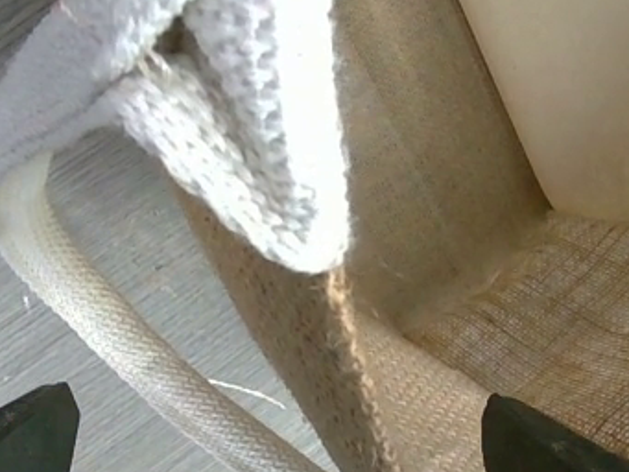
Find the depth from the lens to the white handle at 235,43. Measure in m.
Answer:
0.054
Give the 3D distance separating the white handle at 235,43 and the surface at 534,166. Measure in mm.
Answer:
348
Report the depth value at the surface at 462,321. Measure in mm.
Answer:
348
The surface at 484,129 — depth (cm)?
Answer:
36.8
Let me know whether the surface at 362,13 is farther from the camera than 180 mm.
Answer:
Yes
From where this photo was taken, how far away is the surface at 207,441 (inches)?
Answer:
8.0
